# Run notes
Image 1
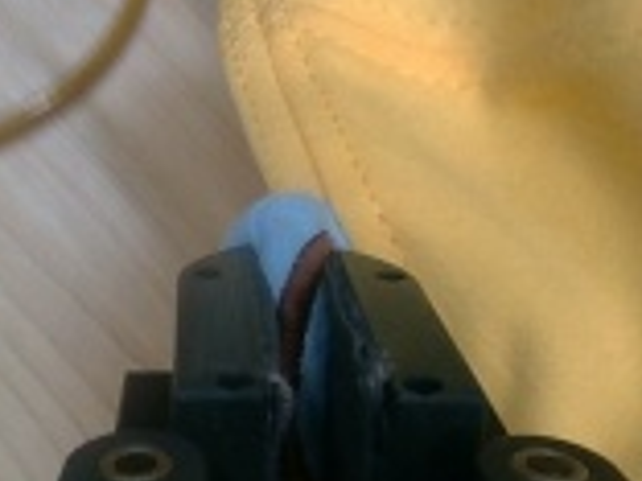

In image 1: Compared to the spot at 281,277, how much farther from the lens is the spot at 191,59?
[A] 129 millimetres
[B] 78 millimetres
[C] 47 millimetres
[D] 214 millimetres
A

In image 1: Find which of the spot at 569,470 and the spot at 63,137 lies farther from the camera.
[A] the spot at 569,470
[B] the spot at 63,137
B

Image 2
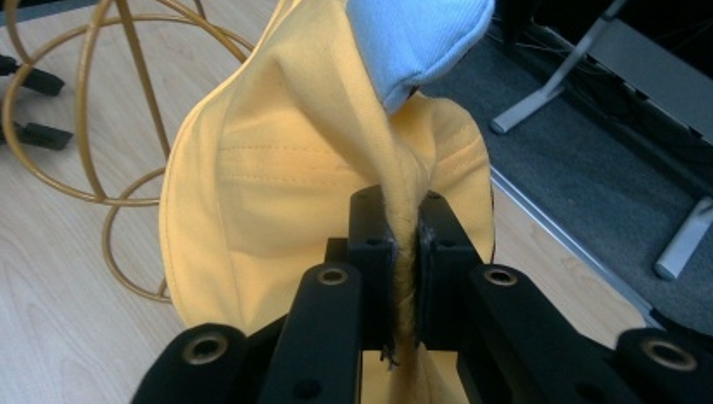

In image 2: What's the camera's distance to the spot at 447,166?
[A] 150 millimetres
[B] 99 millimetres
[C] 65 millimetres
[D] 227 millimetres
A

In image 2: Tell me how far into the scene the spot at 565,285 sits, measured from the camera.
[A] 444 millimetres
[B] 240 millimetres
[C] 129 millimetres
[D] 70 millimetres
A

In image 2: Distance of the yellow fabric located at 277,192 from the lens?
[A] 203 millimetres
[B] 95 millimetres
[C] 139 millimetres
C

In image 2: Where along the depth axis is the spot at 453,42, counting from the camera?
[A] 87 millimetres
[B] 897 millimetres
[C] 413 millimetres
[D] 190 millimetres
A

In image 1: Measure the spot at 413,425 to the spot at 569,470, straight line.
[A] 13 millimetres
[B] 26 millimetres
A

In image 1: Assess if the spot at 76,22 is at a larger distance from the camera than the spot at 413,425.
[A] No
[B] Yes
B

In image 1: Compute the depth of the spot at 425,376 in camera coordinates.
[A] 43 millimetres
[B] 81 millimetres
B

